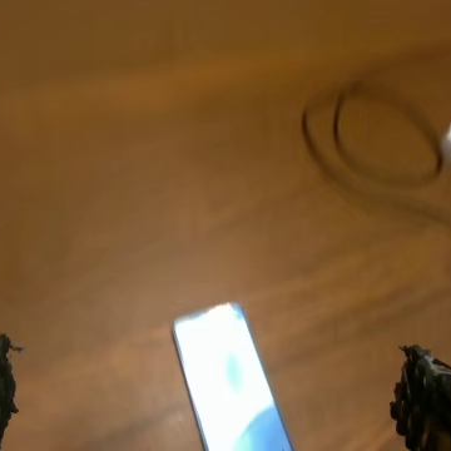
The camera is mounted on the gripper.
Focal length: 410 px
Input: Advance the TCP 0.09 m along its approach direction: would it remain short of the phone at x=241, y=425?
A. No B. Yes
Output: B
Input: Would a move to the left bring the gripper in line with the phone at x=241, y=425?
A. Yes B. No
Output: B
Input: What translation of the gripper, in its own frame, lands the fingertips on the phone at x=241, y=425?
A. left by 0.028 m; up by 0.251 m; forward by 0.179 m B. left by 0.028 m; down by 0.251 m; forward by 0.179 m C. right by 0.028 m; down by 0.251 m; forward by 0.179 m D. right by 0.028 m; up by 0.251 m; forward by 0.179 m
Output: C
